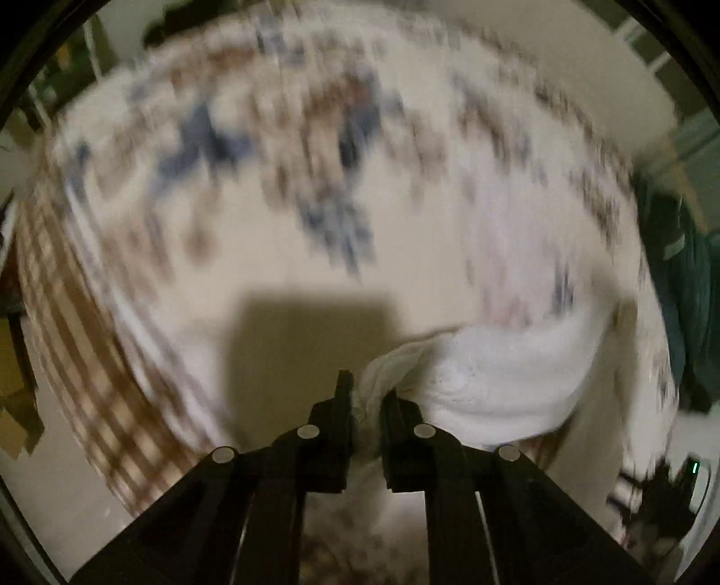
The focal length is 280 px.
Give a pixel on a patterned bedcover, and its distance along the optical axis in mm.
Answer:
[270, 180], 215 mm

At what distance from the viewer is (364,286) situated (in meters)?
0.217

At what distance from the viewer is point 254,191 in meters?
0.209

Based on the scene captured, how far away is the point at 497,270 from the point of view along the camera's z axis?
10.56 inches

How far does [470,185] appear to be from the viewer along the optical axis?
0.945ft

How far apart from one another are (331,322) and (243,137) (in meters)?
0.203

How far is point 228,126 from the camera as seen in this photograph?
21.7 cm

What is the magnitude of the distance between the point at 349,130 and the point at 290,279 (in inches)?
7.19

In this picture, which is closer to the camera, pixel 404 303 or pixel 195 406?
pixel 195 406

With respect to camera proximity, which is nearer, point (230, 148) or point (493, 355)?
point (493, 355)

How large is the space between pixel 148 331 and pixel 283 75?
34.1cm

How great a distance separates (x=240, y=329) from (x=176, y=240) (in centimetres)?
9.4

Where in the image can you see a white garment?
[500, 378]

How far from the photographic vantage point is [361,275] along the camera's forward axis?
21.9 cm

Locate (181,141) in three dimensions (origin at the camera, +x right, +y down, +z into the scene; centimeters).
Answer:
(-18.7, -16.9, 19.9)

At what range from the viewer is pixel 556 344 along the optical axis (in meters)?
0.197

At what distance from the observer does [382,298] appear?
8.63 inches

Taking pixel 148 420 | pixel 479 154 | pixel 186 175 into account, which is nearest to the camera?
pixel 148 420

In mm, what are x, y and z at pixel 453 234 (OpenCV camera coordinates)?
(91, -72, 260)
